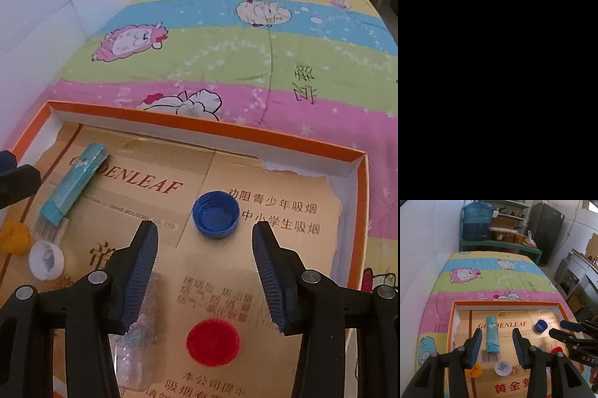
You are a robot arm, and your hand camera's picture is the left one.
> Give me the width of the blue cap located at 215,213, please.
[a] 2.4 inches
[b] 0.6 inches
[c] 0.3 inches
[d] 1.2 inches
d
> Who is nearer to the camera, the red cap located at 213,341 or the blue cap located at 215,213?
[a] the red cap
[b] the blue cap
a
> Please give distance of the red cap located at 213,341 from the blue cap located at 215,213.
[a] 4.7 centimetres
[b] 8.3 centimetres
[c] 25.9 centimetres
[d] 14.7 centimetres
b
